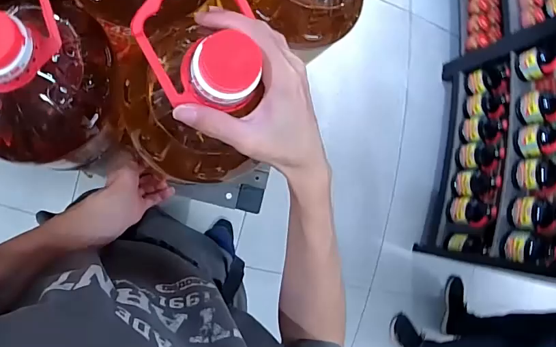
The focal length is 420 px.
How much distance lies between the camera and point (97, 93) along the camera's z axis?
0.346m

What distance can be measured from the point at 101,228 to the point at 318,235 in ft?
0.748

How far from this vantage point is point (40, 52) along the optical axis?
0.260 metres

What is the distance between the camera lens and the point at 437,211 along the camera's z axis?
171.9 centimetres

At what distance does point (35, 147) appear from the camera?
1.162ft

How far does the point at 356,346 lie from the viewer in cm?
164.4

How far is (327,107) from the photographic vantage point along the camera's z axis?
1.585 meters

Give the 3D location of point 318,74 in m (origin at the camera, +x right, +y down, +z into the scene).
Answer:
(0.164, -0.365, 1.561)

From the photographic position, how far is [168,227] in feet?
1.830

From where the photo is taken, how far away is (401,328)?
67.01 inches

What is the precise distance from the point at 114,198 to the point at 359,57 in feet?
4.710

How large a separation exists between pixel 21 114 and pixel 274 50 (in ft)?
0.800

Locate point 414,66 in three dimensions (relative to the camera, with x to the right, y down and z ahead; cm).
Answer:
(64.8, -45.8, 180.0)

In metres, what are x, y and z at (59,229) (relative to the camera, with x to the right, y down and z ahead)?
(-0.223, 0.061, 0.390)

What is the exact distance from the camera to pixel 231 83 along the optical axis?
0.270 meters
